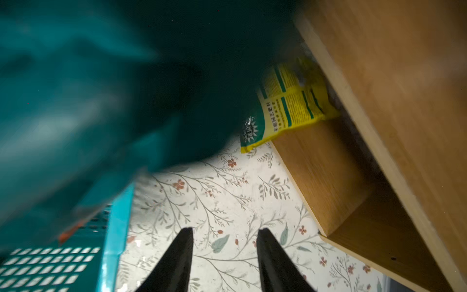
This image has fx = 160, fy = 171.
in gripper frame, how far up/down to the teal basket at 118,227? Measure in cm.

3.9 cm down

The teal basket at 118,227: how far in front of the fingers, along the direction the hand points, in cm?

About 3.6 cm

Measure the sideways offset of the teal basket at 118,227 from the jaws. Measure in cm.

9.8 cm to the left

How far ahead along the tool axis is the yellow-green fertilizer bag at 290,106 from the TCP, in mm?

About 192 mm

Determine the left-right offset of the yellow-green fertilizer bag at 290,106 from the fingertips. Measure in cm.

9.7 cm to the right

